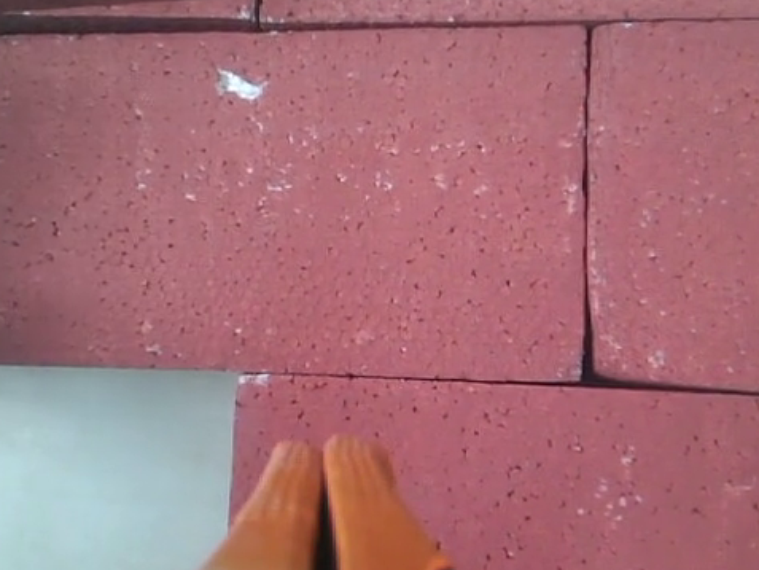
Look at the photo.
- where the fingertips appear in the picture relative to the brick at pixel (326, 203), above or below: Below.
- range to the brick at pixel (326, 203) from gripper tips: 157 mm.
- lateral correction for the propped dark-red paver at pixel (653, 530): Right.
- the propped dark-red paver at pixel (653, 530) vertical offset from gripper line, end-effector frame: Down by 81 mm.
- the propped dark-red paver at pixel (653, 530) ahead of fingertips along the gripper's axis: 98 mm.
